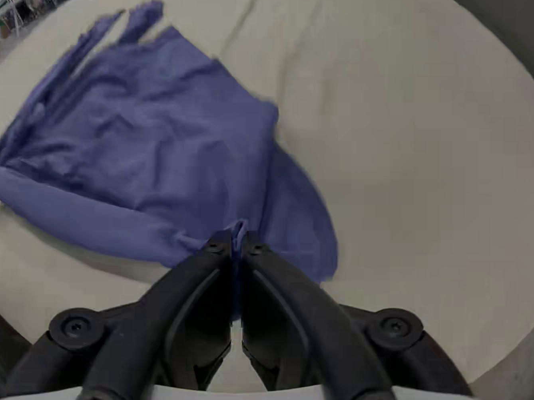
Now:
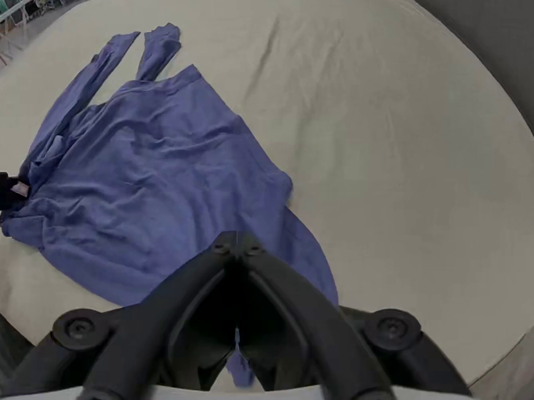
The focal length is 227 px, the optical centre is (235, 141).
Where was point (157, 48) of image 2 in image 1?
[139, 17]
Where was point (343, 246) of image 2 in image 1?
[341, 187]
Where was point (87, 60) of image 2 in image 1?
[73, 41]
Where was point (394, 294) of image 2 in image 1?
[411, 248]
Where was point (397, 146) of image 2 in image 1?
[394, 84]
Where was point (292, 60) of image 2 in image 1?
[276, 14]
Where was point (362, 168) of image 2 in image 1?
[356, 104]
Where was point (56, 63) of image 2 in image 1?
[45, 50]
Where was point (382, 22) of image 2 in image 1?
out of view
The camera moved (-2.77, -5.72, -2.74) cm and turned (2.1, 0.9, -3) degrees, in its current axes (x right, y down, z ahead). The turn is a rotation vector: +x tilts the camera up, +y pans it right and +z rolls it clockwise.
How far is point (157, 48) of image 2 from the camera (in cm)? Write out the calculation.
Match in image 1: (139, 17)
Lens distortion: too large to triangulate
Estimated depth ≈ 44.8 cm
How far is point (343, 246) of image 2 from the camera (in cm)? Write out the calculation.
Match in image 1: (341, 187)
Lens distortion: too large to triangulate
Estimated depth ≈ 19.7 cm
